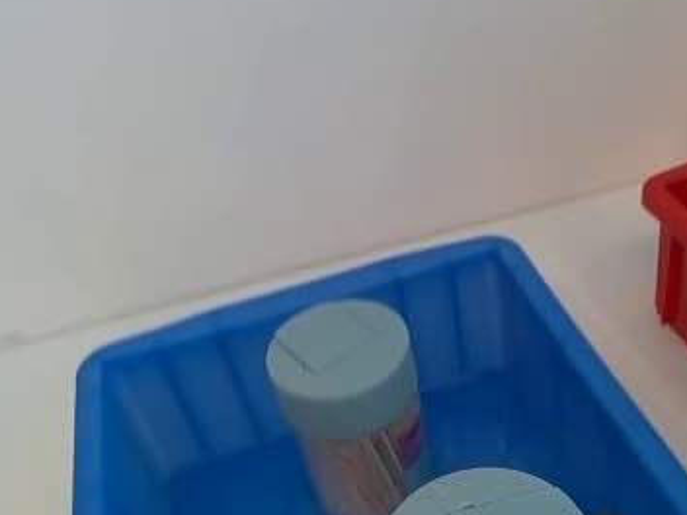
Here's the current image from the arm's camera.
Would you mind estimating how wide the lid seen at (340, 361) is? 4.5 cm
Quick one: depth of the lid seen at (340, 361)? 25.2 cm
